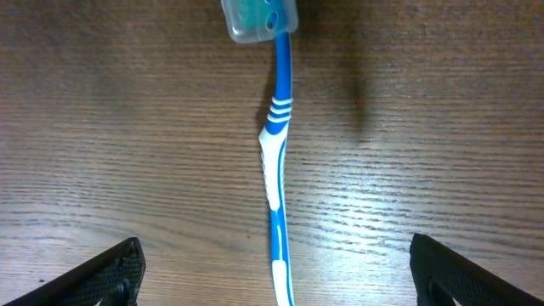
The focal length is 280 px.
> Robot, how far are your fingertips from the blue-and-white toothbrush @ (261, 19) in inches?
approximately 3.2 inches
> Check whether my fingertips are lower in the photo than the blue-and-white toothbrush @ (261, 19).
yes
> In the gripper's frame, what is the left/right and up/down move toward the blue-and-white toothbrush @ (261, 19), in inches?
0.1 inches to the left / 2.9 inches up
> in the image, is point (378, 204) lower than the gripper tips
no
